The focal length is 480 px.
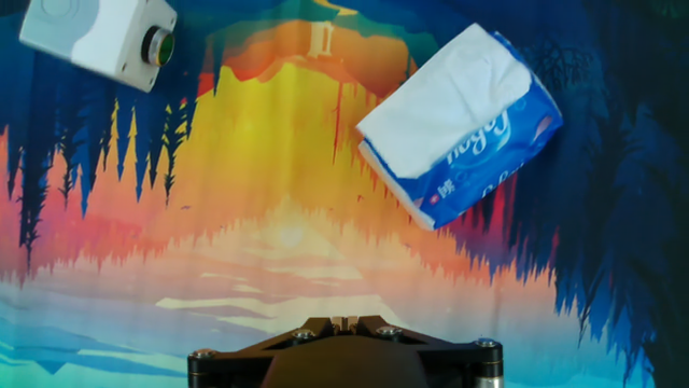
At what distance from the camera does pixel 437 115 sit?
38.6cm

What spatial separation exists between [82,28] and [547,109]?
0.35 metres

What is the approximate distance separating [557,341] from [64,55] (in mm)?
466

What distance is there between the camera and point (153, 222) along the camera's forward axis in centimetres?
42.3

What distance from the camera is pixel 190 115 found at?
1.373 ft

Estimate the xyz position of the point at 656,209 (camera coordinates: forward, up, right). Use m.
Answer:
(0.445, -0.008, 0.280)

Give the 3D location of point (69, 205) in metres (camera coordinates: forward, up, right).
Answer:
(0.418, -0.004, -0.239)

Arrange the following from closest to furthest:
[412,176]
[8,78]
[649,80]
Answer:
[412,176] → [8,78] → [649,80]

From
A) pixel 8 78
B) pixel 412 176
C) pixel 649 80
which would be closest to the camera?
pixel 412 176

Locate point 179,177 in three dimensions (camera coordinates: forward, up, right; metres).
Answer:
(0.422, 0.020, -0.147)

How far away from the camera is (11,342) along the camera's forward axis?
420 millimetres

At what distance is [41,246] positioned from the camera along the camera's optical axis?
418 mm

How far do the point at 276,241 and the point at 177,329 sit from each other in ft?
0.38

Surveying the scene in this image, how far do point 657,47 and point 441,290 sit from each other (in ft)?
0.95

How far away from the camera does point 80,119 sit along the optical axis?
16.32 inches

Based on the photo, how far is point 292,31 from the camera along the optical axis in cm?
41.5

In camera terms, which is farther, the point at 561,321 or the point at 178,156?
the point at 561,321

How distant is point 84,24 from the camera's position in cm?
33.8

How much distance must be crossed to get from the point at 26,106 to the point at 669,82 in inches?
22.09

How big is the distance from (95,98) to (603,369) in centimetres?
51.4

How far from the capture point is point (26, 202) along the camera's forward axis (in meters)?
0.41

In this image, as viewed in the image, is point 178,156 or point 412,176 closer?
point 412,176

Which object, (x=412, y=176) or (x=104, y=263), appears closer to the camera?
(x=412, y=176)
